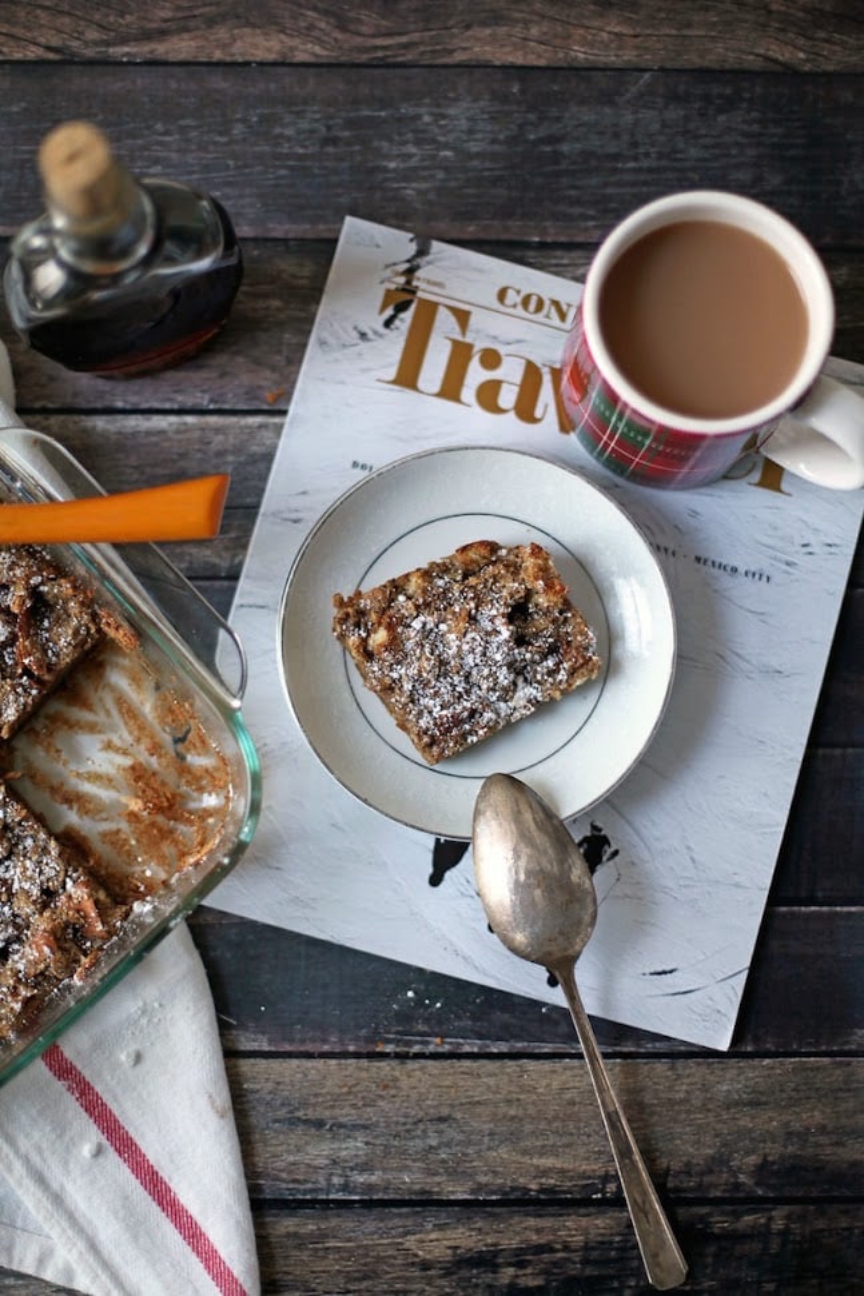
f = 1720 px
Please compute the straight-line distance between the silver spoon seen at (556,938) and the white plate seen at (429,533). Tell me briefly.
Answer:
Close to 16.4 centimetres.
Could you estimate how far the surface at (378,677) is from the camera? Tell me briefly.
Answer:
65.1 centimetres or so.
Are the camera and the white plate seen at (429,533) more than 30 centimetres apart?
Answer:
yes
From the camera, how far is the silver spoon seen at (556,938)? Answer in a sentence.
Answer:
That's 65.3 centimetres.
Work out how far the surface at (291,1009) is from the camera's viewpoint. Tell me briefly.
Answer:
68.1 centimetres from the camera.
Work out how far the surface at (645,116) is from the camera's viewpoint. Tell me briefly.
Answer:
About 69.6 centimetres from the camera.
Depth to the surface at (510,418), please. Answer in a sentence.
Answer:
It's about 68.8 centimetres away.
